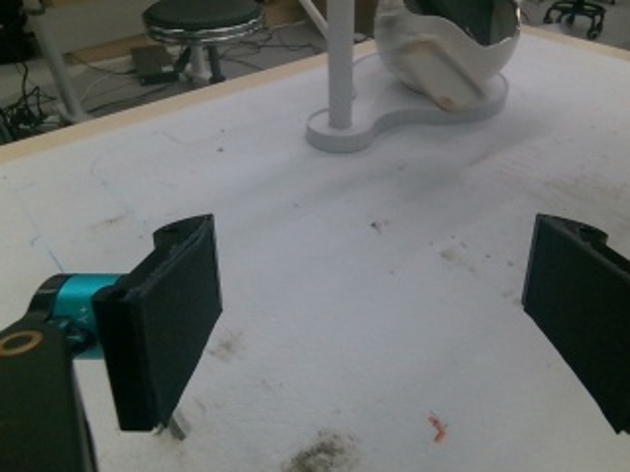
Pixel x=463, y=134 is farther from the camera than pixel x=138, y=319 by 313 mm.
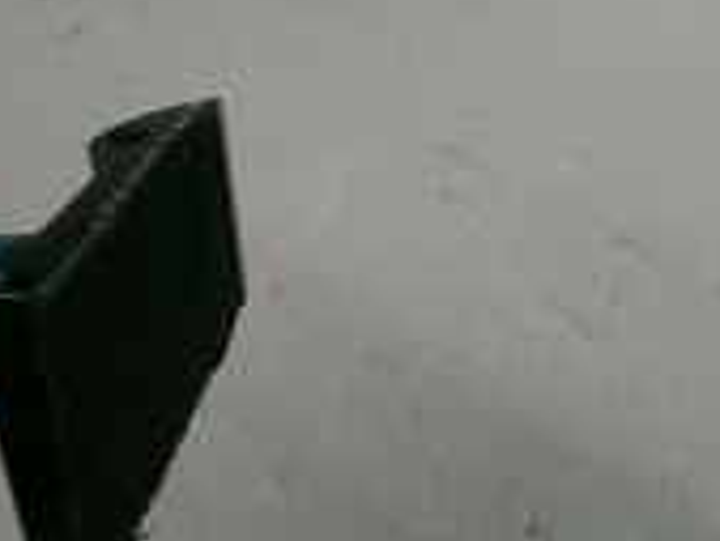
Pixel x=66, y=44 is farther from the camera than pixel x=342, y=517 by 61 mm.
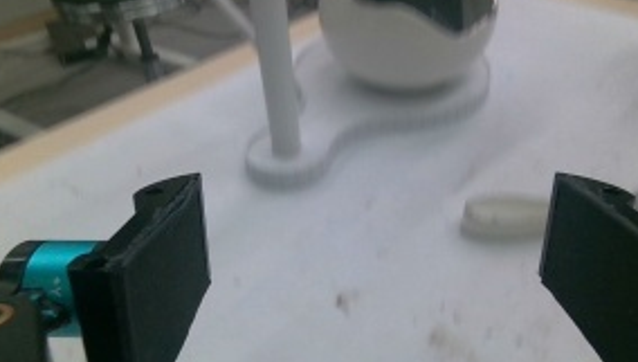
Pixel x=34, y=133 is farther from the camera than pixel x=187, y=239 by 1383 mm.
